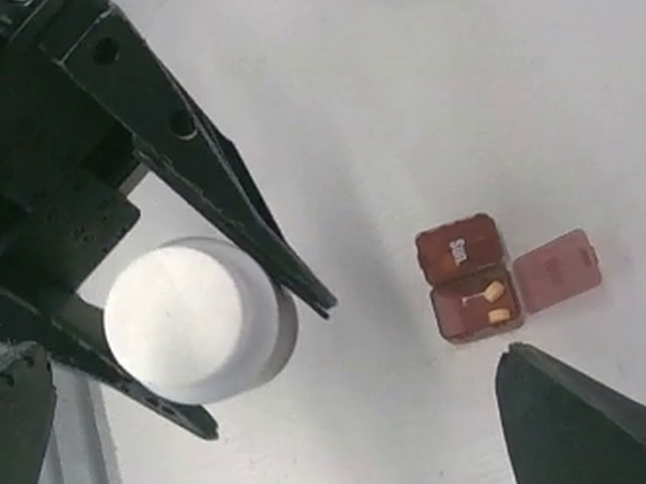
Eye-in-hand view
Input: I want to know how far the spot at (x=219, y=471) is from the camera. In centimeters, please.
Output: 40.4 cm.
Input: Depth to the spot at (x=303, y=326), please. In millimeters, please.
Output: 416 mm.
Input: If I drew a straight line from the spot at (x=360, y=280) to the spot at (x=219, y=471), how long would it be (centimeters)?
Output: 12.8 cm.
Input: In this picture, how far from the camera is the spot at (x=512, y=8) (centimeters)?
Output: 43.8 cm.
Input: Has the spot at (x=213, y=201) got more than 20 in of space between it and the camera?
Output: No.
